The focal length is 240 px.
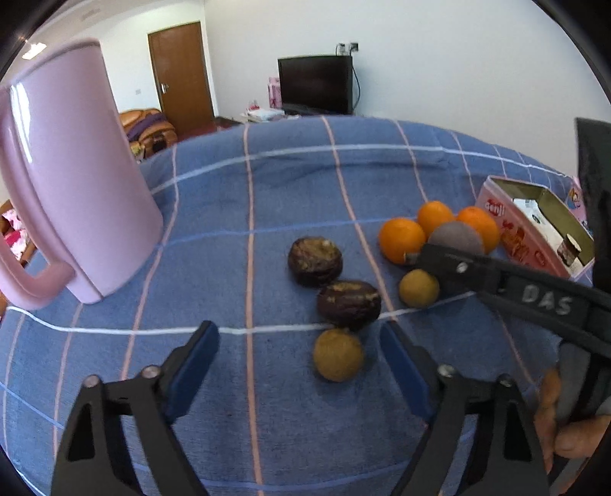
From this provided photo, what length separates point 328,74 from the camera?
3.758ft

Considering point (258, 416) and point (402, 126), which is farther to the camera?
point (402, 126)

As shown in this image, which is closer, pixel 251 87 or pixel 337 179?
pixel 337 179

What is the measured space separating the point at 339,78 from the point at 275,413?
160.5cm

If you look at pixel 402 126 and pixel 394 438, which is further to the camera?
pixel 402 126

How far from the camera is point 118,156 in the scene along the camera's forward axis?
0.134 metres

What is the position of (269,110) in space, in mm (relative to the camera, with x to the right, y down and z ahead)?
(-258, -1347, 1761)

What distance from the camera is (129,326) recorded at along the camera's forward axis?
0.442 feet

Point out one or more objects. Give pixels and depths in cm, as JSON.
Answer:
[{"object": "yellow fruit", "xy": [338, 355], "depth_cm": 10.4}]

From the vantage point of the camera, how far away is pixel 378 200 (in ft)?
0.704

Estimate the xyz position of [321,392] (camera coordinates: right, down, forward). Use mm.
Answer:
(12, 68, 108)

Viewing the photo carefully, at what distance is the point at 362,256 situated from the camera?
0.173 meters

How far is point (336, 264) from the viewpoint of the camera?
0.490 ft

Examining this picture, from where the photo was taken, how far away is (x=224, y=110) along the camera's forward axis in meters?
3.012

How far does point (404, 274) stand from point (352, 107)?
1590 mm

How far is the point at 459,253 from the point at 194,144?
274 millimetres

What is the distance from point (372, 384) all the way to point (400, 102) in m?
1.465

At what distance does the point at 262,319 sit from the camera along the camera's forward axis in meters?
0.138
